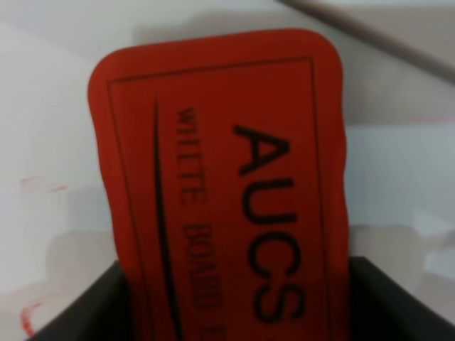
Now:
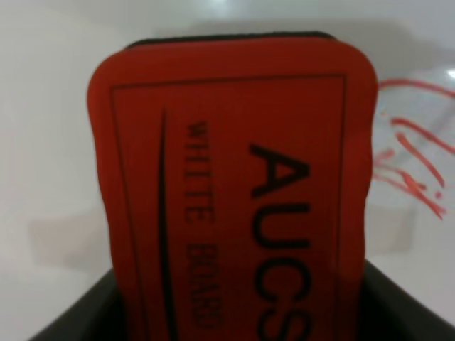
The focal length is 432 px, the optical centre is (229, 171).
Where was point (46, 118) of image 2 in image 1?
out of view
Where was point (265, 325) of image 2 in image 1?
moved
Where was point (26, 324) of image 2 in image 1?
out of view
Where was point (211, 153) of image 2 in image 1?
moved
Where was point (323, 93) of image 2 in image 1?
moved
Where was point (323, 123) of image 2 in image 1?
moved
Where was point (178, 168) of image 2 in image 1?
moved
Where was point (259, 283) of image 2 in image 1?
moved
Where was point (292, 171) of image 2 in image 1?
moved
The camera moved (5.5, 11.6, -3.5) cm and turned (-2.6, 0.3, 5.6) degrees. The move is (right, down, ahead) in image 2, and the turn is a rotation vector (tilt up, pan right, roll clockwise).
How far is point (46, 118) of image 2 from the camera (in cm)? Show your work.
In image 1: out of view, so can't triangulate
Depth by eye ~ 18.3 cm
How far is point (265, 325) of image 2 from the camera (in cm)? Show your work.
In image 1: it moved, so can't triangulate
Depth by eye ~ 10.0 cm
